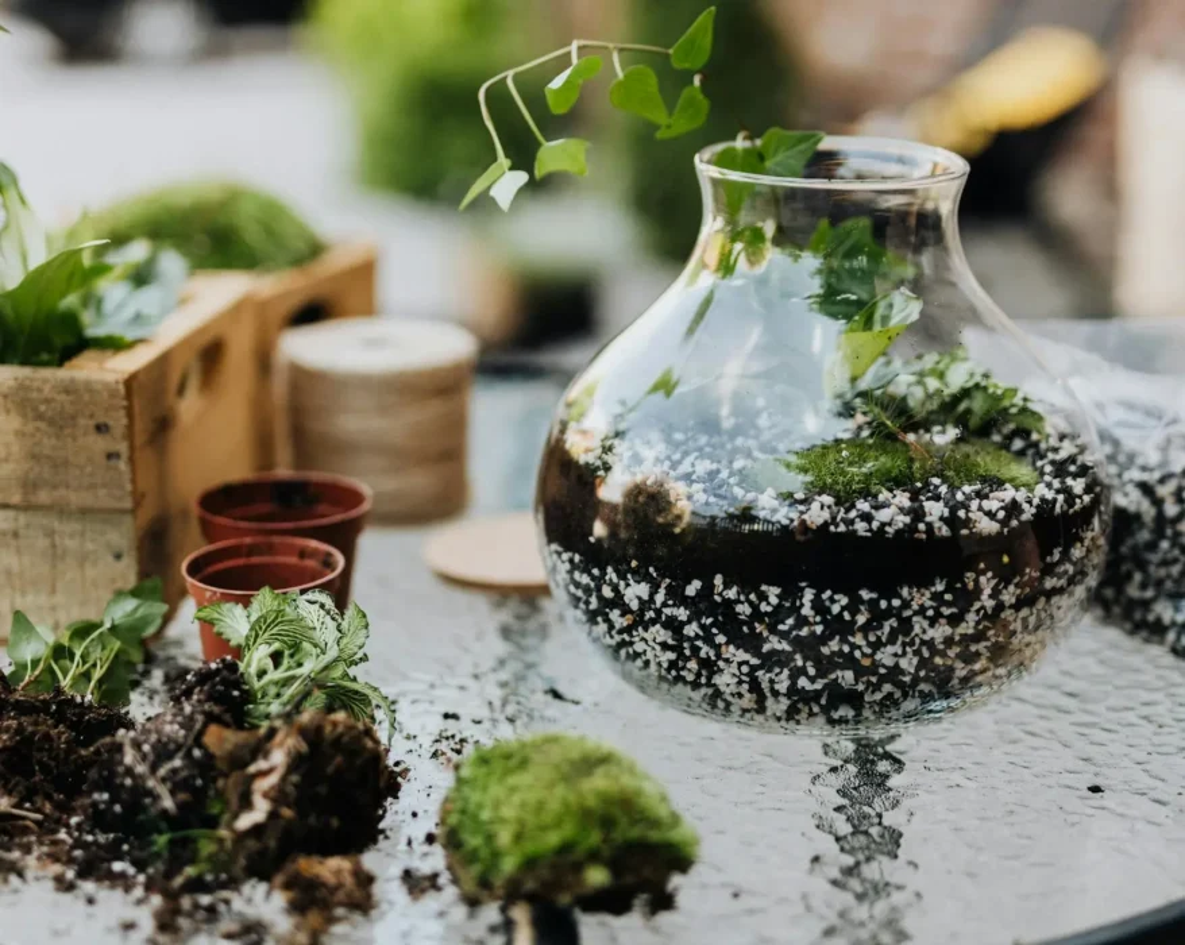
Estimate the real-world distance between the spool of twine near [381, 411] and the glass terrarium vase near [825, 462]. Answer in a sentence.
The distance from the spool of twine near [381, 411] to the glass terrarium vase near [825, 462] is 0.339 m.
Estimate the real-world distance between the moss clump on table near [560, 826] and point [1116, 801]. Answer in a sentence.
The distance from the moss clump on table near [560, 826] to point [1116, 801] is 0.250 m.
Estimate the real-world distance between point [864, 623] and point [676, 506]. Tell me briefly.
The distance from point [864, 623] to point [676, 506] is 0.090 m.
What's the camera-distance offset of the spool of twine near [381, 411] beyond point [676, 506]? Answer in a sentence.
The spool of twine near [381, 411] is farther from the camera than point [676, 506] by 0.256 m.
Distance of the glass terrarium vase from the lens? Answer in a sentence.
The estimated depth of the glass terrarium vase from the camera is 0.876 m.
